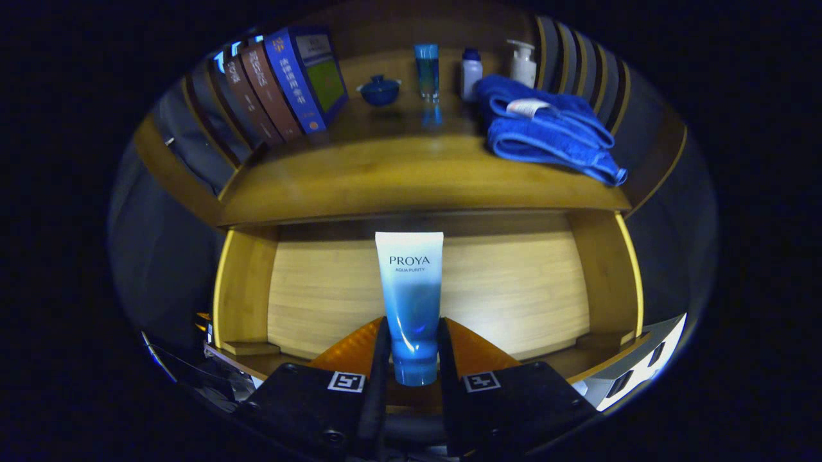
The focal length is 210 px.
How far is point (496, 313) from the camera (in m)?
0.240
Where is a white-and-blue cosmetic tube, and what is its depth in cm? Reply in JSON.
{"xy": [409, 301], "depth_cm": 12.1}
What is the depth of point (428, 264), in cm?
11.9
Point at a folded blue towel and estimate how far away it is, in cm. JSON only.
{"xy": [546, 125], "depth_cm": 14.5}
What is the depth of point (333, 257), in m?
0.289
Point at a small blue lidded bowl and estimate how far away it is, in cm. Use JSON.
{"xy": [380, 89], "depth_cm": 23.4}
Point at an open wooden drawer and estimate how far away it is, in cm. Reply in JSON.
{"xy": [244, 289], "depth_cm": 21.3}
